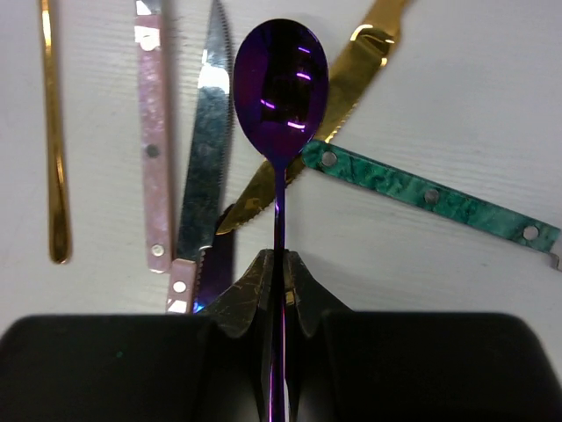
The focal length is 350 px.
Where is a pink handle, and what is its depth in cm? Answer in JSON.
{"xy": [151, 124], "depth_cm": 15.7}
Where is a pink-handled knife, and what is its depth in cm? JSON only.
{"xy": [207, 140], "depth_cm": 15.8}
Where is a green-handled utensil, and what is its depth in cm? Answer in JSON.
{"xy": [429, 196], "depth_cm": 15.3}
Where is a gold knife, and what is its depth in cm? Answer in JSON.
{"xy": [356, 74], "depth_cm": 15.0}
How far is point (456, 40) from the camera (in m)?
0.147
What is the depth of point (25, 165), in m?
0.169
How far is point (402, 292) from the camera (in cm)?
16.2
